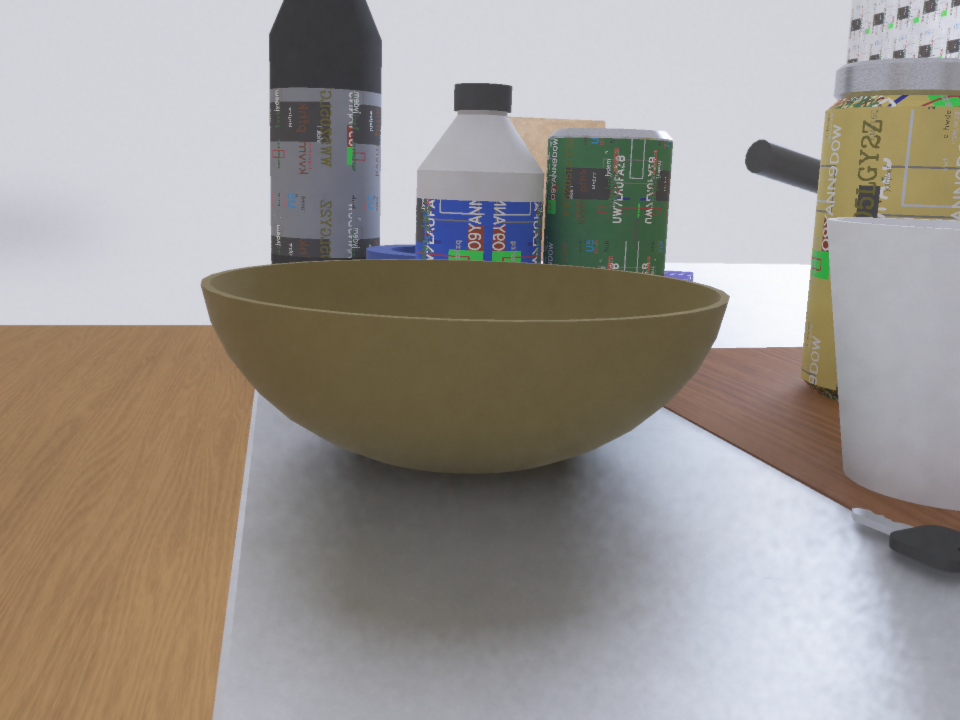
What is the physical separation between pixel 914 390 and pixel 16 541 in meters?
2.04

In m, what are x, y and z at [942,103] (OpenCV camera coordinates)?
(0.192, -0.107, 0.403)

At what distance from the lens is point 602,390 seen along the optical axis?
0.929 feet

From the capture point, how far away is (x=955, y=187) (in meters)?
0.41

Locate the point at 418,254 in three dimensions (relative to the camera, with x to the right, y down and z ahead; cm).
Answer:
(-3.2, -5.5, 50.5)

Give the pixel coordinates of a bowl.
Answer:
(463, 366)

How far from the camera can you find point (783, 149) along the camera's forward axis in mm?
623

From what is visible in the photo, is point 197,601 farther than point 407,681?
Yes

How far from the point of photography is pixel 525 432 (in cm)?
28.8

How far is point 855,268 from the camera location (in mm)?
304

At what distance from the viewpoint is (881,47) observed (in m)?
2.39

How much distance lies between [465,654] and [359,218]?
0.49 m

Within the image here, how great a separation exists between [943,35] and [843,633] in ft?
7.57

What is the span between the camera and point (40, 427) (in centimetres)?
284.2

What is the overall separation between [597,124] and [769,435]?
103.23 inches

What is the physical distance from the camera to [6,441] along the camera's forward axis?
269.1 cm

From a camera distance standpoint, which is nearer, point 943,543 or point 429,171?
point 943,543
